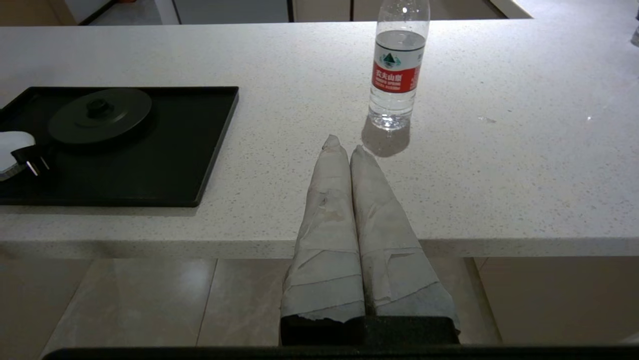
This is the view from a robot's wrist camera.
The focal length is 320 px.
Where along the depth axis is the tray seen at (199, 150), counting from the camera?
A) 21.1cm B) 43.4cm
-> B) 43.4cm
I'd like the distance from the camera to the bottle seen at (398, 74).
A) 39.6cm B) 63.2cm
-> A) 39.6cm
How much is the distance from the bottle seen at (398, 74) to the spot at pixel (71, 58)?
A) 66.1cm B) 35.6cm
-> A) 66.1cm
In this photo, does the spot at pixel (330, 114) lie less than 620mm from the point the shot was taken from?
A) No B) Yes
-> B) Yes
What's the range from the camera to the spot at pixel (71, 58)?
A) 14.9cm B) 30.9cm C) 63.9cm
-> C) 63.9cm
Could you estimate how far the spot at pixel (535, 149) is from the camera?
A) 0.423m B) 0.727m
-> A) 0.423m
